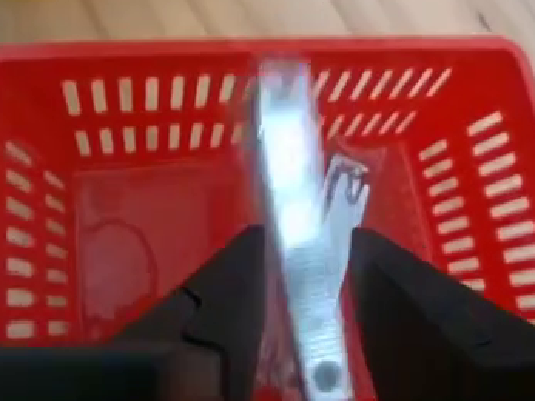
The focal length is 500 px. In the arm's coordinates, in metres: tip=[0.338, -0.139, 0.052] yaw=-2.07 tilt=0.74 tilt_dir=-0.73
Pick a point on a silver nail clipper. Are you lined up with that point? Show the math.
Silver nail clipper: pixel (296, 155)
Spot straight below the gripper: (314, 247)
Error right in the image ≈ -0.003 m
Error up in the image ≈ 0.022 m
Image right, in the arm's axes = (cos(yaw), sin(yaw)) = (cos(-2.07), sin(-2.07)) = (-0.479, -0.878)
Image up, in the arm's axes = (-sin(yaw), cos(yaw)) = (0.878, -0.479)
Move = error right × image right + error up × image up = -0.003 × (-0.479, -0.878) + 0.022 × (0.878, -0.479) = (0.021, -0.008) m
Goal = tip + move = (0.338, -0.139) + (0.021, -0.008) = (0.359, -0.147) m
Length of the move = √(0.021² + (-0.008)²) = 0.022 m
Lined up (within 0.02 m)? 0.022 ≥ 0.02, so no
